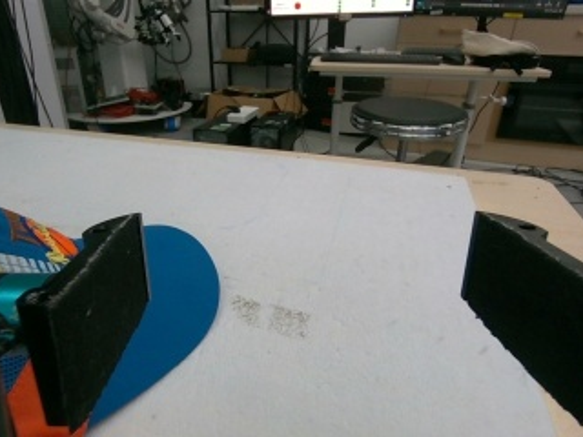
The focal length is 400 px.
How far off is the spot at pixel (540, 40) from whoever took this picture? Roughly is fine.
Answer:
About 217 cm
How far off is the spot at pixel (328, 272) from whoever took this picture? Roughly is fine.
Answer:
About 29 cm
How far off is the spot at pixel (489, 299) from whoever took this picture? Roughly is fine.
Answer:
About 9 cm
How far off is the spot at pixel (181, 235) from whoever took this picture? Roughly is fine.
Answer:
About 28 cm
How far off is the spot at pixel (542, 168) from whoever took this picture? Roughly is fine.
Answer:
About 240 cm
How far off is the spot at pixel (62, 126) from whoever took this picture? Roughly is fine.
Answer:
About 221 cm
